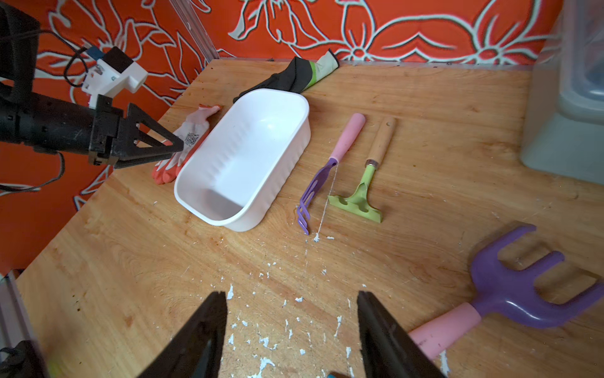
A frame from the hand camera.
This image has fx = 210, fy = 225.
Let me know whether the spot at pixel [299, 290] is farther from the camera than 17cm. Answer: Yep
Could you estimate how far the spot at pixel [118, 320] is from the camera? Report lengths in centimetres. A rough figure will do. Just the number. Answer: 33
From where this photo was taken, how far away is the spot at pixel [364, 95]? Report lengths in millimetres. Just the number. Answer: 415
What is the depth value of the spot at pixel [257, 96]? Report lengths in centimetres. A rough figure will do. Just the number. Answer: 41
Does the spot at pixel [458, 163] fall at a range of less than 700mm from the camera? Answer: Yep
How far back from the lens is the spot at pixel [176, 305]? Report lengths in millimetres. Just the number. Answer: 313
